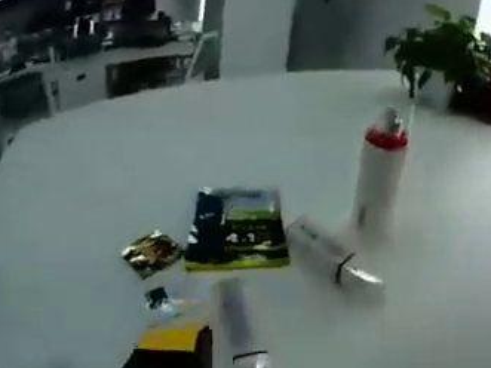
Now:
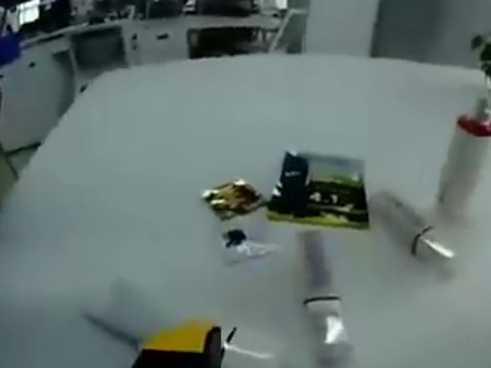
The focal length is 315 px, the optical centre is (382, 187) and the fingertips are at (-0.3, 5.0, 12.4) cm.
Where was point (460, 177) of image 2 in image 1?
[377, 195]
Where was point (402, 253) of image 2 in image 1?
[326, 285]
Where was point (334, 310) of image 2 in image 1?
[262, 365]
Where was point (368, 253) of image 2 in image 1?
[291, 291]
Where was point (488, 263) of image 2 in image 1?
[418, 281]
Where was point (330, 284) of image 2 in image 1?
[254, 337]
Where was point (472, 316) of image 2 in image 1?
[408, 343]
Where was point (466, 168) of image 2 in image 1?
[382, 185]
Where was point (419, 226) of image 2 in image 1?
[339, 255]
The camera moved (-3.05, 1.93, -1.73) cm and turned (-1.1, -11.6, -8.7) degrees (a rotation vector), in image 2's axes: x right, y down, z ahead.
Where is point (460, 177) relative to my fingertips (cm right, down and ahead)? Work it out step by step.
Match in image 1: (377, 195)
Lens distortion: too large to triangulate
Depth by eye ≈ 36.1 cm
Right of the camera ≈ 9.2 cm
Down from the camera ≈ -1.2 cm
From the fingertips = (right, down, depth) − fingertips = (9.2, -1.2, 36.1) − (-0.3, 5.0, 12.4) = (9.5, -6.2, 23.7) cm
Between the fingers? no
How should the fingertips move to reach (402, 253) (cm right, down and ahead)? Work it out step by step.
Match in image 1: (326, 285)
Lens distortion: too large to triangulate
Depth by eye ≈ 33.4 cm
Right of the camera = (x − centre x) × depth / focal length = (402 − 382) × 33.4 / 315 = 2.1 cm
Down from the camera = (y − centre y) × depth / focal length = (253 − 187) × 33.4 / 315 = 7.0 cm
From the fingertips = (right, down, depth) − fingertips = (2.1, 7.0, 33.4) − (-0.3, 5.0, 12.4) = (2.4, 2.0, 21.0) cm
Between the fingers? no
